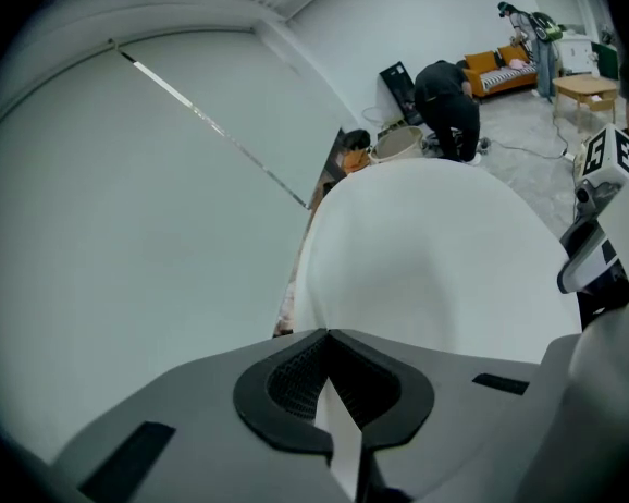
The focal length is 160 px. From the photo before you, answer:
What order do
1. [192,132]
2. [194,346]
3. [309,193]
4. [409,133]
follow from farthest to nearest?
[409,133]
[309,193]
[192,132]
[194,346]

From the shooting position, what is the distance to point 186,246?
21.47 inches

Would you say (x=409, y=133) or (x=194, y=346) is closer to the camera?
(x=194, y=346)

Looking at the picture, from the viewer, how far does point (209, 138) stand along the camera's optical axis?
65.9 cm

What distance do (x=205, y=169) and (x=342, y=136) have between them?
6.463 feet

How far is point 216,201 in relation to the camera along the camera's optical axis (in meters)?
0.66

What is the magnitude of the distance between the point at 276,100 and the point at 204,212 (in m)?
1.20

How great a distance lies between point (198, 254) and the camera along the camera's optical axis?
1.883ft

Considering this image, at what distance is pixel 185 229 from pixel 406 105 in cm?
331.0

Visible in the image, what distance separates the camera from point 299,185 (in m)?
1.08

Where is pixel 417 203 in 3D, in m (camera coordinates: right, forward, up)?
(0.116, 0.163, 0.055)

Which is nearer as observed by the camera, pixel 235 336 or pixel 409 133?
pixel 235 336

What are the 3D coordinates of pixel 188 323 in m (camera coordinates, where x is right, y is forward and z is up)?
(-0.455, 0.492, -0.261)

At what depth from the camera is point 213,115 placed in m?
0.68

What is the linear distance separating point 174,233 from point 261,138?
0.78 meters

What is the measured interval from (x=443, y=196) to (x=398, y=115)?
304.5cm

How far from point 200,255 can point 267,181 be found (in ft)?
1.78

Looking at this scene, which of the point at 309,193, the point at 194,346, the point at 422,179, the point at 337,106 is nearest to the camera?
the point at 422,179

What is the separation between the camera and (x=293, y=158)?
1.08m

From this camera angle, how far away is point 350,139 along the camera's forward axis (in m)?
1.85

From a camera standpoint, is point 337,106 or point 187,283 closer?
point 187,283

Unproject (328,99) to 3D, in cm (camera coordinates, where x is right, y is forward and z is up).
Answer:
(15.0, 167.2, 197.1)

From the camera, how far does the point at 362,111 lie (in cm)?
191.2
